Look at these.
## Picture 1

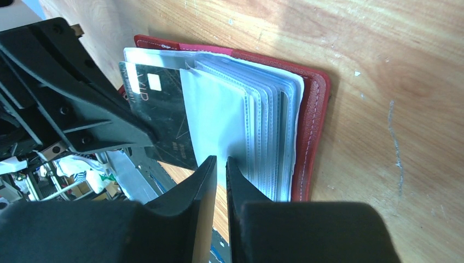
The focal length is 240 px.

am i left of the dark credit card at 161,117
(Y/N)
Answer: N
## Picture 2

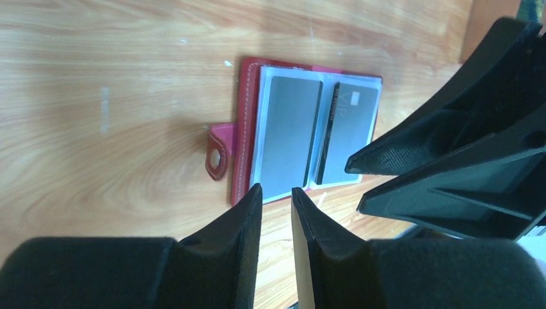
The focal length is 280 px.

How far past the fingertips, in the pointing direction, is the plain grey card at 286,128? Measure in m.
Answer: 0.059 m
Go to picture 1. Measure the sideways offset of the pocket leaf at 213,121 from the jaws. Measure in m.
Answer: left 0.004 m
